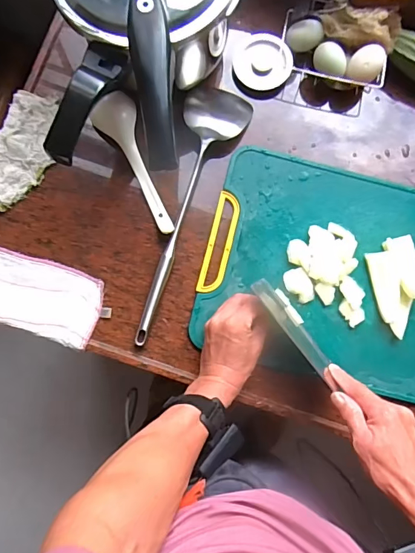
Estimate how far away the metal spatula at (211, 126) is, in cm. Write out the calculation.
Edges: (250, 104), (135, 345)
Real span across the line of sight ≈ 36.9 cm
Span in the image = sqrt((250 - 135)^2 + (345 - 104)^2) = 267 px
Focal length ≈ 430 px
Distance from the camera = focal length * real span / span in the image = 430 * 36.9 / 267 = 59.4 cm
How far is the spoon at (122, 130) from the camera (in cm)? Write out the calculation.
Edges: (94, 104), (174, 228)
Real span across the line of sight ≈ 20.4 cm
Span in the image = sqrt((174 - 94)^2 + (228 - 104)^2) = 148 px
Distance from the camera = focal length * real span / span in the image = 430 * 20.4 / 148 = 59.3 cm
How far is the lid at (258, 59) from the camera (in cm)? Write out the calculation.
Edges: (232, 62), (293, 62)
Real span across the line of sight ≈ 8.9 cm
Span in the image = 293 - 232 = 61 px
Distance from the camera = focal length * real span / span in the image = 430 * 8.9 / 61 = 62.7 cm
